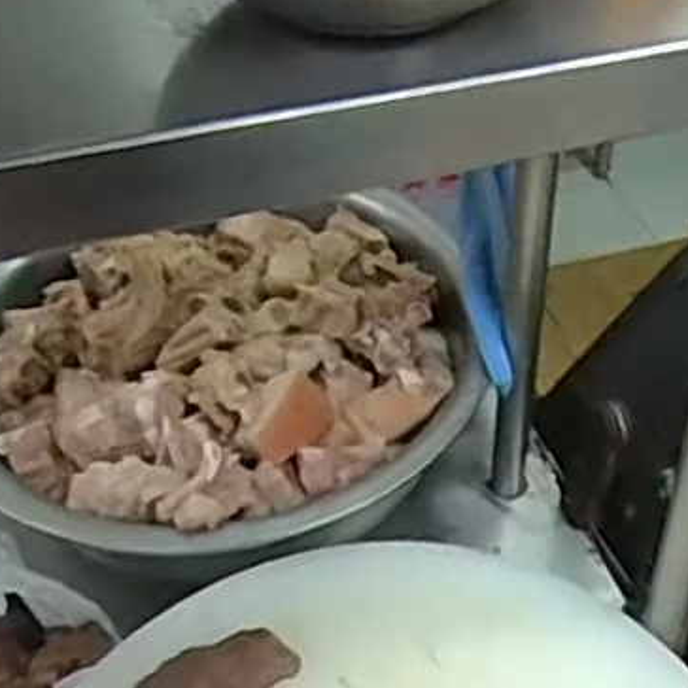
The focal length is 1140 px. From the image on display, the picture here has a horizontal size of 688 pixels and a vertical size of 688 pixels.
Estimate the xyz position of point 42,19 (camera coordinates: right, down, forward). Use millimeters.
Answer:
(-131, -142, 501)

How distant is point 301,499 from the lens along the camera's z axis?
690 millimetres

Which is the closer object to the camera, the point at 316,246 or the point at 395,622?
the point at 395,622

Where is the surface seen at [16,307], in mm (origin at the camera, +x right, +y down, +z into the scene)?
(-226, -27, 819)

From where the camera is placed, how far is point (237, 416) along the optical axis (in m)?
0.698

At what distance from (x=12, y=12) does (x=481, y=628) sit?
0.377 metres

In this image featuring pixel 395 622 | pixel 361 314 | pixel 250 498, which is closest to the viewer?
pixel 395 622

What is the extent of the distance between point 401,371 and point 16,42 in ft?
1.091

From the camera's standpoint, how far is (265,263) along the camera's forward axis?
849 millimetres

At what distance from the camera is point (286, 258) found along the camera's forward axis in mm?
844

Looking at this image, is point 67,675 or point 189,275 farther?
point 189,275

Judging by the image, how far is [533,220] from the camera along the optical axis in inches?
25.56

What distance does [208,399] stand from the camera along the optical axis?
0.720 metres

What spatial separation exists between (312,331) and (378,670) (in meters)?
0.245

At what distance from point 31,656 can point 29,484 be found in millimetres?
97

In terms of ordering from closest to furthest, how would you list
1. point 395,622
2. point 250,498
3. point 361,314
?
point 395,622
point 250,498
point 361,314

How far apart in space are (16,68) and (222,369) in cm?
26.8

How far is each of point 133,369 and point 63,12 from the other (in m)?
0.291

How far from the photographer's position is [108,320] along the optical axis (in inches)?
30.28

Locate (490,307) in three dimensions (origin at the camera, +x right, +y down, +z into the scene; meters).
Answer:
(0.094, -0.024, 0.726)

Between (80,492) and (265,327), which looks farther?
(265,327)

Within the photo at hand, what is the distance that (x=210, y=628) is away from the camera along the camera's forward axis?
0.621 meters

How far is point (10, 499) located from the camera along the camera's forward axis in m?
0.683
